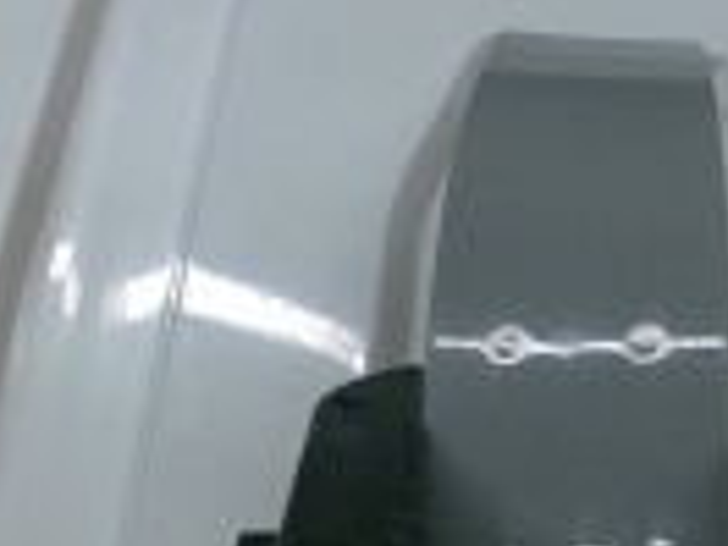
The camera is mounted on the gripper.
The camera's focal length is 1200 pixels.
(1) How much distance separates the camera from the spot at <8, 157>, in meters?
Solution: The depth is 0.157 meters.
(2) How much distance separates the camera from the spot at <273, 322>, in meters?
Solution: The depth is 0.148 meters.
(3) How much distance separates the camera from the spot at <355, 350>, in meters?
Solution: The depth is 0.144 meters.
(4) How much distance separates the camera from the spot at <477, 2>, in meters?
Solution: The depth is 0.178 meters.
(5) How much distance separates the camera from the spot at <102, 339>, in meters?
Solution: The depth is 0.146 meters.
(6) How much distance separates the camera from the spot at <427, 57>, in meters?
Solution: The depth is 0.173 meters.
